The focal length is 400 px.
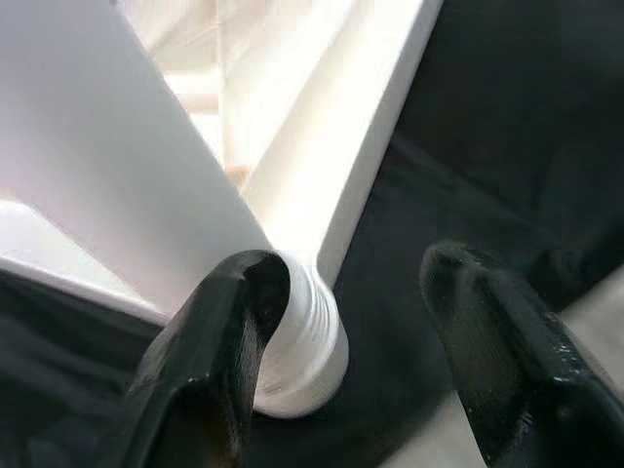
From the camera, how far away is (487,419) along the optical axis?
0.234ft

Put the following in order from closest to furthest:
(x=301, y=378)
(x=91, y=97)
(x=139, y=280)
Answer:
(x=91, y=97), (x=139, y=280), (x=301, y=378)

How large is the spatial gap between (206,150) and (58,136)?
0.087 ft

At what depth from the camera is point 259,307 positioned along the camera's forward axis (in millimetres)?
83

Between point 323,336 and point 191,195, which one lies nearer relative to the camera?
point 191,195

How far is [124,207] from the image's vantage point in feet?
0.241

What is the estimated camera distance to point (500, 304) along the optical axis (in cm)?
6.7

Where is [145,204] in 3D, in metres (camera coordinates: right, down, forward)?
(-0.032, -0.006, 0.075)

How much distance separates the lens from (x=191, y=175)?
78mm

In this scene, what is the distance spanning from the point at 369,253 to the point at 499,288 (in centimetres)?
10.2

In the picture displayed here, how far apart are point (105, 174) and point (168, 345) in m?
0.031

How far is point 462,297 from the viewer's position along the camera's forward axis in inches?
3.16

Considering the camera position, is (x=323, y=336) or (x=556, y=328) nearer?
(x=556, y=328)

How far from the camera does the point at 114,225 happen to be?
2.96 inches

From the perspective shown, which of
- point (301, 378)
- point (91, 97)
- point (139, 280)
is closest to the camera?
point (91, 97)

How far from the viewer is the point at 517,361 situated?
6.1 centimetres

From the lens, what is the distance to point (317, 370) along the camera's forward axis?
0.405 ft

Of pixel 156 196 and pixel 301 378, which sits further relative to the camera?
pixel 301 378

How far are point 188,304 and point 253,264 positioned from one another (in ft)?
0.049

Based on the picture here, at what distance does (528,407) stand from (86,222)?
0.264 ft

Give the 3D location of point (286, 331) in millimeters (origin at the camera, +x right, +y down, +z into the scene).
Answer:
(-8, 26, 108)

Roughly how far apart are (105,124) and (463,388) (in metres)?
0.083

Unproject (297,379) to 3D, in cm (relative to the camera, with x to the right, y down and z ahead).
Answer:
(-0.5, 4.4, 12.0)
